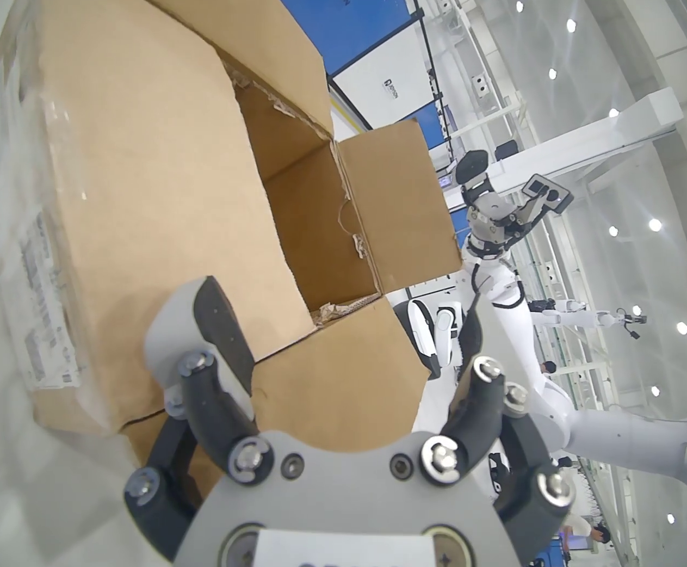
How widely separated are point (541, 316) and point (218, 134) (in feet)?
7.347

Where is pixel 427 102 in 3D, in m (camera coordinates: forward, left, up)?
(3.265, -1.086, 2.356)

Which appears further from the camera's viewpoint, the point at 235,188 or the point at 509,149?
the point at 509,149

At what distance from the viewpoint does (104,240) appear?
98 mm

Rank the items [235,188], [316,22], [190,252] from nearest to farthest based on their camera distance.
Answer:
[190,252] → [235,188] → [316,22]

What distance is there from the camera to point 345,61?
8.039 feet

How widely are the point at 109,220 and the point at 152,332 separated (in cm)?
5.5

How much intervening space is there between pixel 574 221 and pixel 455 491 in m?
7.124

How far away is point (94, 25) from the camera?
0.108m

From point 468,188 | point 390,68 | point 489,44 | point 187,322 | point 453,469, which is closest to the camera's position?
point 453,469

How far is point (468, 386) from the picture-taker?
0.077 m

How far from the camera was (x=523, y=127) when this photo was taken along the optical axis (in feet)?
16.095

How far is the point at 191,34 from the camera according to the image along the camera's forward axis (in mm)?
164

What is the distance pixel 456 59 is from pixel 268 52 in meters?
6.421

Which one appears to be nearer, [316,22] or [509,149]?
[316,22]

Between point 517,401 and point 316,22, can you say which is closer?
point 517,401

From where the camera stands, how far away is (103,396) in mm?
88

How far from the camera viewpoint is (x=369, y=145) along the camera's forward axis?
361 mm

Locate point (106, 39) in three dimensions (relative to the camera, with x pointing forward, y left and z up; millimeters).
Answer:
(113, 115, 118)

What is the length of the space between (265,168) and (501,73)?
671.7 cm

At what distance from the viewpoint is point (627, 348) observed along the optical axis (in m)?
4.539

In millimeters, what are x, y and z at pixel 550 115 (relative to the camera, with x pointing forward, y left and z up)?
(4645, -3987, 3266)

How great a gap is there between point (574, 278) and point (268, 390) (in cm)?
686.2
